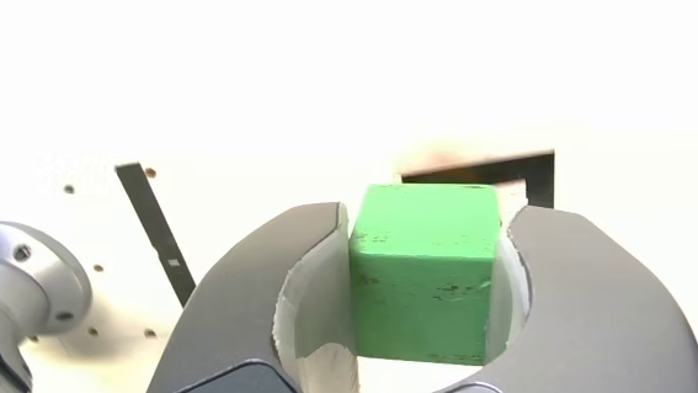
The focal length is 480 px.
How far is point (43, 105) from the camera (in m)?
0.308
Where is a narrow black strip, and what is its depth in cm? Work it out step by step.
Pixel: (534, 169)
Endpoints: (403, 176), (553, 180)
Size in pixels = √((553 - 403)² + (180 - 176)²) = 150 px
Real size ≈ 9.7 cm
Distance = focal length × real size / size in pixels = 480 × 9.7 / 150 = 31.0 cm
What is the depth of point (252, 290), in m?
0.088
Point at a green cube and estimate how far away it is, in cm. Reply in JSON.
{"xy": [433, 292], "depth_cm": 11.2}
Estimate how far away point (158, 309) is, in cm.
39.1
